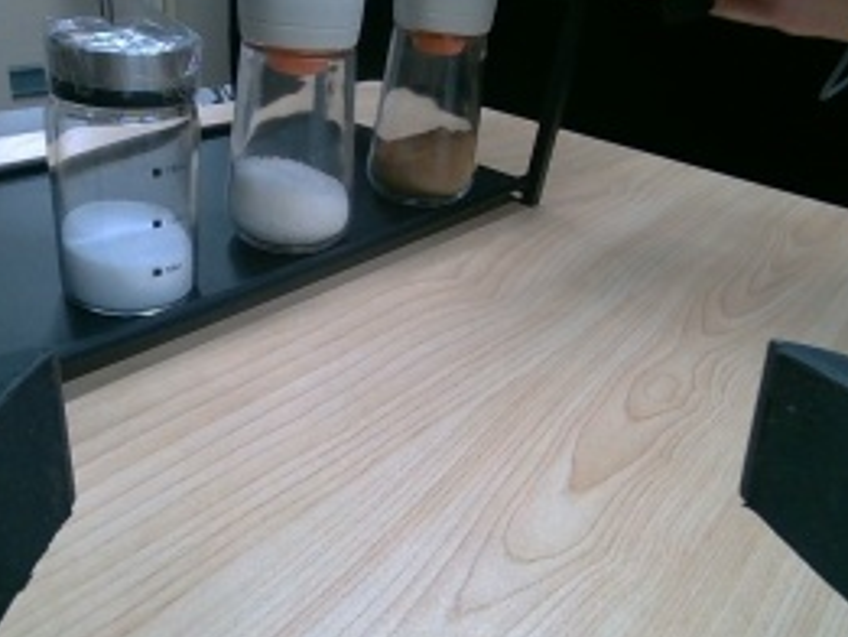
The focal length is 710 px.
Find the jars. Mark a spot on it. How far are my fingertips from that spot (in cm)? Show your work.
Where the fingertips would meet: pixel (391, 373), depth ≈ 11.4 cm
Jars: pixel (294, 95), depth ≈ 34.7 cm
Forward = object depth − fingertip depth = 34.7 − 11.4 = 23.3 cm
Right of the fingertips ≈ -2.8 cm
Down from the fingertips ≈ -12.1 cm
Distance = √(forward² + right² + down²) = √(23.3² + (-2.8)² + (-12.1)²) = 26.4 cm
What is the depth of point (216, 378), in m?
0.285
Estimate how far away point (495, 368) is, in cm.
30.4
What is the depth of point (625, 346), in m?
0.337
